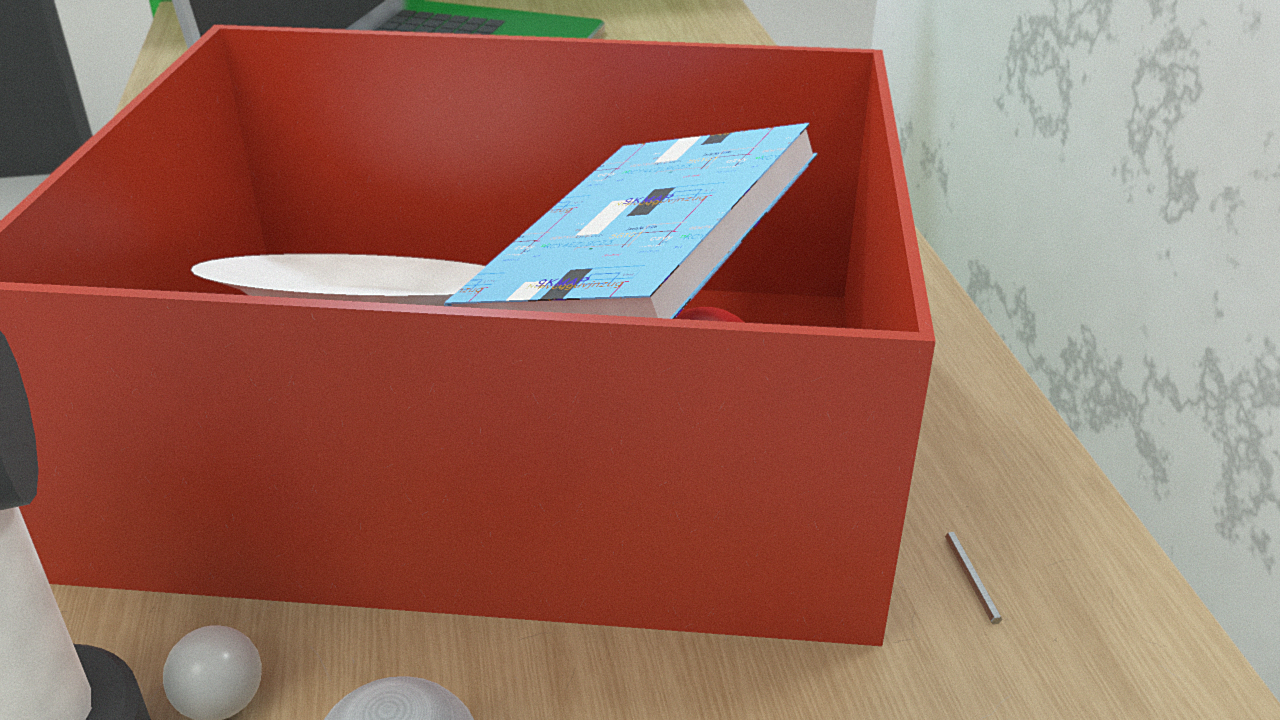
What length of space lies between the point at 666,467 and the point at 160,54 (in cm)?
86.2

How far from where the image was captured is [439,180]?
769 millimetres

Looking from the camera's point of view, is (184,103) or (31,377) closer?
(31,377)

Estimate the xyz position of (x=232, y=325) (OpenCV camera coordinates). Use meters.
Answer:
(-0.163, -0.014, 0.482)

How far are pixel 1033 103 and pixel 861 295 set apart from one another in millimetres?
508

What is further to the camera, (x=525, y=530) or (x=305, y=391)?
(x=525, y=530)

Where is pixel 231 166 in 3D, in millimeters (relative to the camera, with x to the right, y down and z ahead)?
(-255, -121, 751)

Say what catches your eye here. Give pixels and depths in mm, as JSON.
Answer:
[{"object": "book", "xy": [644, 227], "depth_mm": 566}]

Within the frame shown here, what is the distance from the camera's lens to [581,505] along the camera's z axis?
52.0cm

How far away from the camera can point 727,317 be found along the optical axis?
659 mm

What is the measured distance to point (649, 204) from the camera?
1.934 feet

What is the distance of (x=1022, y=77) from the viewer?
110.5 centimetres

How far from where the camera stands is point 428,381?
489mm

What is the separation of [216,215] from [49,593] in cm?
33.5

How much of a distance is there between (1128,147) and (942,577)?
511 millimetres

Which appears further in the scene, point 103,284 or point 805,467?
point 103,284

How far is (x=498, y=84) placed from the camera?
0.73 meters

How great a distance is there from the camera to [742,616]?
1.805 feet
